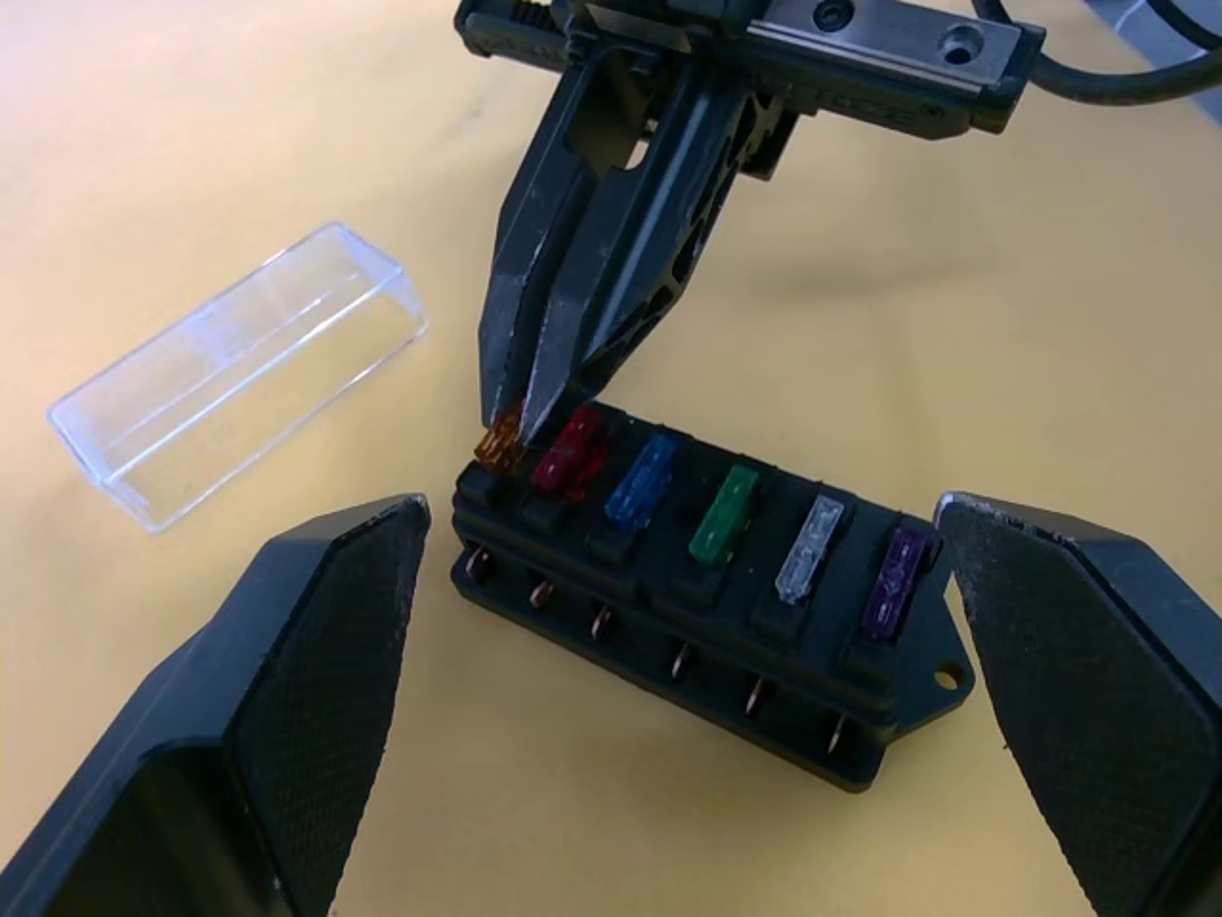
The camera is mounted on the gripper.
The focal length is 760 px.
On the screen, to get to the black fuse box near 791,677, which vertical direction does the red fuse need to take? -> down
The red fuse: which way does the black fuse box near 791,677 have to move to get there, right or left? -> left
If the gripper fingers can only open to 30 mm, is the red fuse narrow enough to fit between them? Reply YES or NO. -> YES
